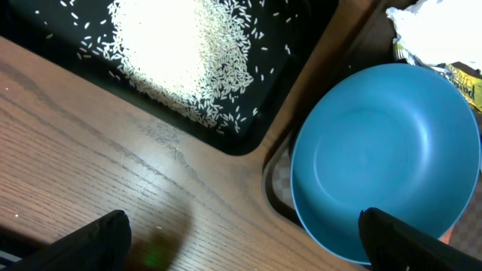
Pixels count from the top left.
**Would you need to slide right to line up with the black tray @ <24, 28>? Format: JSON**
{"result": false}

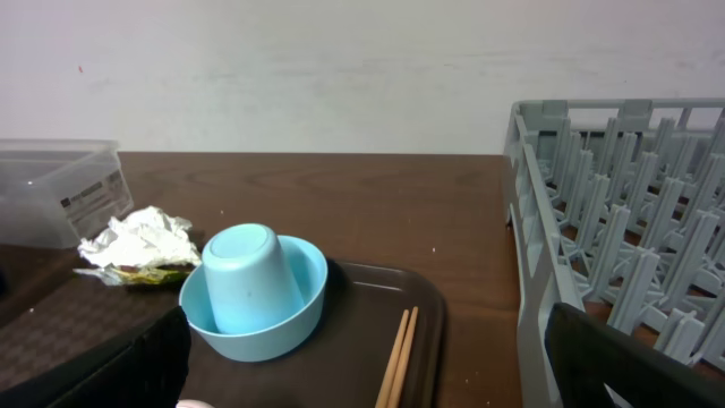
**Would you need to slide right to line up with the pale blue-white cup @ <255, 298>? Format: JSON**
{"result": false}

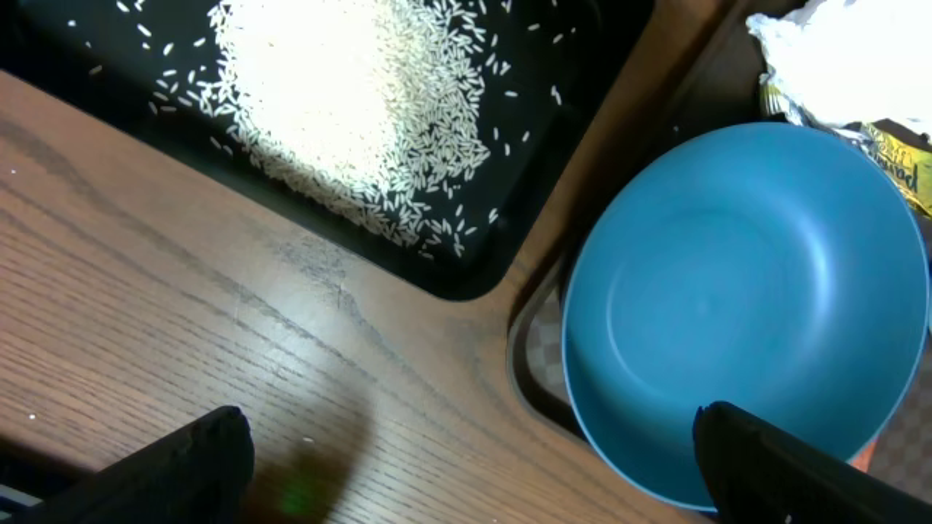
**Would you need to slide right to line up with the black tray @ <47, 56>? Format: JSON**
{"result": false}

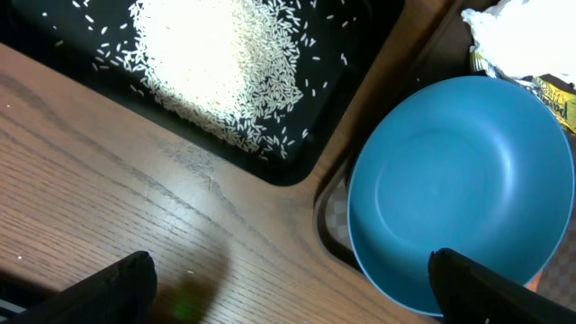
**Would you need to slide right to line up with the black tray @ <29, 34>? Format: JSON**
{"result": false}

